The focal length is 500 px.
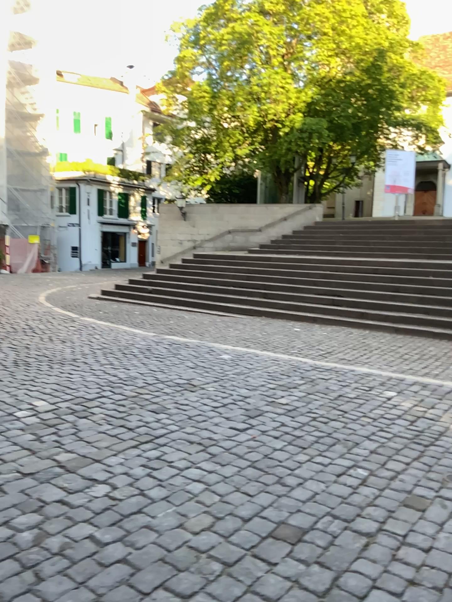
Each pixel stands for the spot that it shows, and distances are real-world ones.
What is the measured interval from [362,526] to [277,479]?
0.60 meters

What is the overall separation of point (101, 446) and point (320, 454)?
1440 mm

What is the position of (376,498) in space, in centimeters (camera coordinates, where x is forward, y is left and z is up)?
(269, -82, -110)

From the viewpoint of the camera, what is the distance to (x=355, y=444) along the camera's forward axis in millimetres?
3512

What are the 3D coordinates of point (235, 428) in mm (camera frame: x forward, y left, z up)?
(3764, -78, -1005)

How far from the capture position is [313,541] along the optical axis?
2.25 m

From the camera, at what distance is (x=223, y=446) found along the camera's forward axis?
3.36 metres

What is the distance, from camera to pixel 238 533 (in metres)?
2.29

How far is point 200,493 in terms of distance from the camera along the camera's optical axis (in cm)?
266

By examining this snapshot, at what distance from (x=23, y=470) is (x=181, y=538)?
1170mm

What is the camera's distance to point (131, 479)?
2.81m

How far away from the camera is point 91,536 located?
2.21m

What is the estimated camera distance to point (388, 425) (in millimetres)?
3973

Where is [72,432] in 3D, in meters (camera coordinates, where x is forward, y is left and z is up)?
(3.54, 1.07, -0.98)

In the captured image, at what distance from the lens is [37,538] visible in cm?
218
